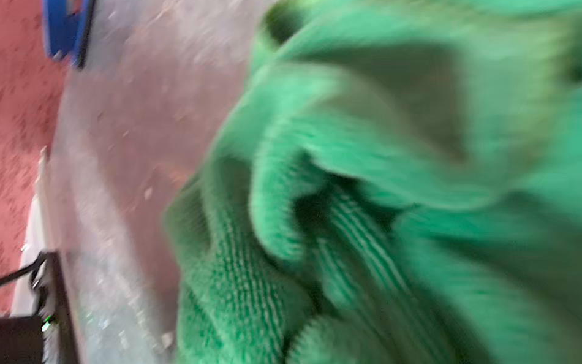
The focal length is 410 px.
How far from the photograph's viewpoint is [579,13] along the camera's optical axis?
0.246ft

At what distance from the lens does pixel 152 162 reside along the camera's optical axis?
0.798 ft

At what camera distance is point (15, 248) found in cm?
62.3

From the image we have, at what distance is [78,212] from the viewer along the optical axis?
1.229 feet

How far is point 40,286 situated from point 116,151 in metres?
0.207

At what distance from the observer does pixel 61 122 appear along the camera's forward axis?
1.595ft

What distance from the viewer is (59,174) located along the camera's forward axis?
46.5 cm

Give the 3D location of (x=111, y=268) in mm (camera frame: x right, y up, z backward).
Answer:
(-127, -56, -284)

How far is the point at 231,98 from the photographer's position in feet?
0.585

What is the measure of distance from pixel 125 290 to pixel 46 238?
29.9 cm

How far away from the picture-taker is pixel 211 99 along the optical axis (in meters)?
0.192

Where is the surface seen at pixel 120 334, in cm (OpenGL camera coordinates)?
(-10.8, -8.9, -25.9)

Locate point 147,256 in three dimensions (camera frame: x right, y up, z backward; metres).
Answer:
(-0.083, -0.039, -0.235)

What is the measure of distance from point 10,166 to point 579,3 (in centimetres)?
66.7

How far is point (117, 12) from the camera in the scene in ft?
1.099

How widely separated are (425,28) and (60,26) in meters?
0.415

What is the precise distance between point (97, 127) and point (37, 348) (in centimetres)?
17.9
